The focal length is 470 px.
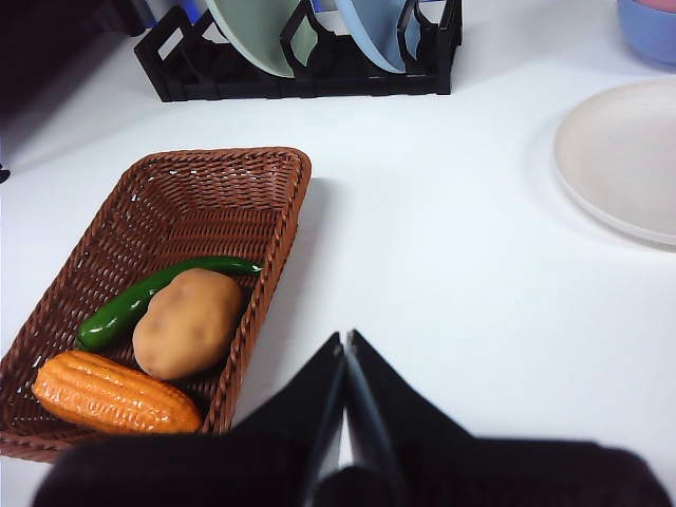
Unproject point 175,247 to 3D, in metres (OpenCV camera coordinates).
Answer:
(-0.165, -0.004, 0.462)

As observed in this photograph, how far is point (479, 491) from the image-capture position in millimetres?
53

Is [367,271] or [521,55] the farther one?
[521,55]

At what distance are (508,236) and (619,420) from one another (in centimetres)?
16.6

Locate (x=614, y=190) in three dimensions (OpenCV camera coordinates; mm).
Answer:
(230, -53, 411)

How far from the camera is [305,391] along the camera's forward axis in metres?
0.094

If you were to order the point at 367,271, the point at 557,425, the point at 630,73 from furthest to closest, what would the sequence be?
the point at 630,73 → the point at 367,271 → the point at 557,425

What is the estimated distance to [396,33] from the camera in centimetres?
56.4

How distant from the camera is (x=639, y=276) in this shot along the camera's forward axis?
36.2cm

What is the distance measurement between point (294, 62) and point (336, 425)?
54.6 cm

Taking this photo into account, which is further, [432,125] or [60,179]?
[60,179]

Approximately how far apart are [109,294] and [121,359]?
0.071 metres

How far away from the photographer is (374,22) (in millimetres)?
529

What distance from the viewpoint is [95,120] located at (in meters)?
0.675

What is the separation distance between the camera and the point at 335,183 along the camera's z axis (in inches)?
19.62

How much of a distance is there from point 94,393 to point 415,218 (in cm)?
29.3

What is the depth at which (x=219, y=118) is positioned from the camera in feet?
2.027

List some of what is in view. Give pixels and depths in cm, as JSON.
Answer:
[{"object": "basket", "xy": [277, 227], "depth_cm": 37.9}]
